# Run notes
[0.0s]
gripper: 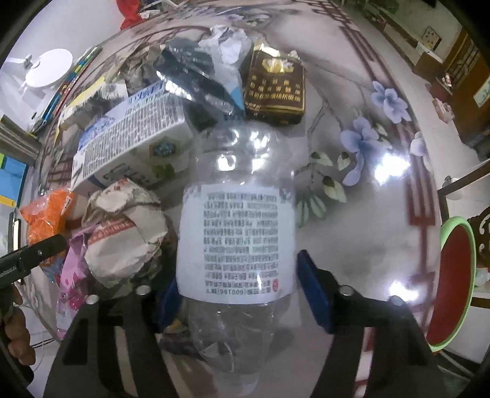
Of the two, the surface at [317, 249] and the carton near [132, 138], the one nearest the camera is the carton near [132, 138].
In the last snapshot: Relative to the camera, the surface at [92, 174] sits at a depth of 98 millimeters.
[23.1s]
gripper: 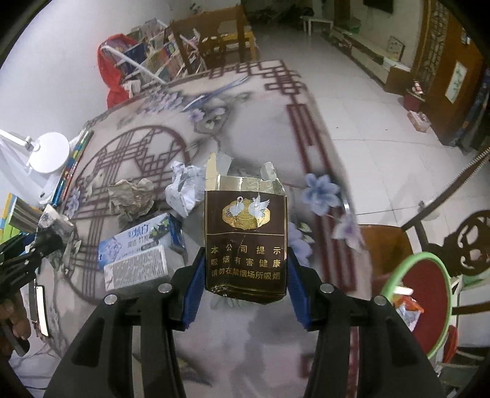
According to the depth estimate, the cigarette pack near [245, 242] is 105 millimeters from the camera.
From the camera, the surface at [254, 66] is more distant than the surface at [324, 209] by 207 millimeters.
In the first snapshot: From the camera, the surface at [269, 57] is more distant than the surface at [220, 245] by 53 millimeters.
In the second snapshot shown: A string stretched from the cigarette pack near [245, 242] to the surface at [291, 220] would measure 149 millimeters.
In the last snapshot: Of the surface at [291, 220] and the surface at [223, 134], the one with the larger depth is the surface at [223, 134].
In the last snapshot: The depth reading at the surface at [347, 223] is 224 millimeters.
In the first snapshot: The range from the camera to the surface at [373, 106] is 142 millimeters.
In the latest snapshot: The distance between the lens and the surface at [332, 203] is 240 millimeters.
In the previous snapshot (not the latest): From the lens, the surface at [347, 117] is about 141 millimeters away.
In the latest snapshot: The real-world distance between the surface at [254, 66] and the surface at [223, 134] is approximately 311 millimeters.
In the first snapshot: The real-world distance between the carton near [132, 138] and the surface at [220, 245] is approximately 90 millimeters.
